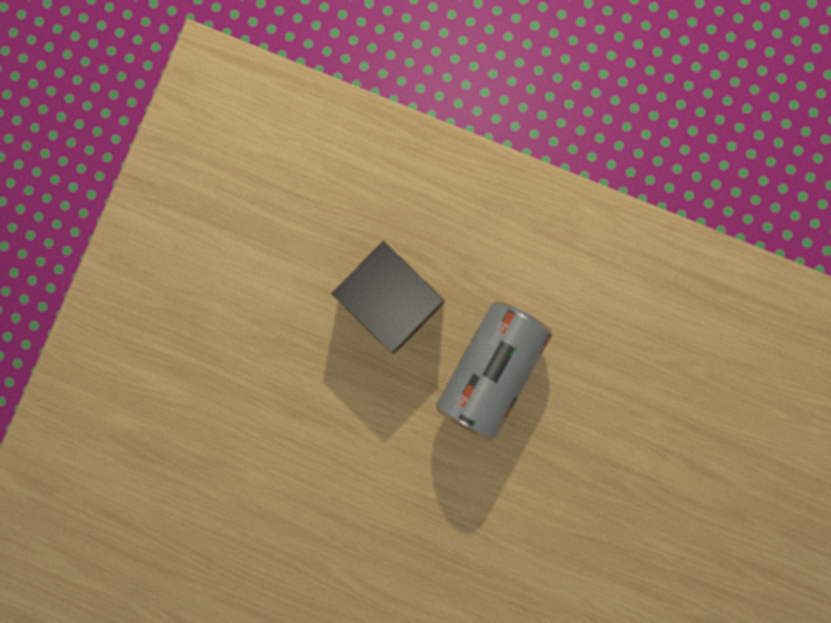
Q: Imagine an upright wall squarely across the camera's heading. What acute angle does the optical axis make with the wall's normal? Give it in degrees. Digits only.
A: 86
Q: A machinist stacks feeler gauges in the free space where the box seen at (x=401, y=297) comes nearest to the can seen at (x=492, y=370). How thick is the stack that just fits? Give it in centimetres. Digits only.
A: 4.1
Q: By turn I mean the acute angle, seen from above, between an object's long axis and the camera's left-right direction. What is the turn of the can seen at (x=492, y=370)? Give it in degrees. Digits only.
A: 61
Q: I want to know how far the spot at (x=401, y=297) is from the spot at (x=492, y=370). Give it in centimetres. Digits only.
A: 10.9
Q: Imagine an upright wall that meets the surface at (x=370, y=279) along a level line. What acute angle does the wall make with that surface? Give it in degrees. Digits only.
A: 90
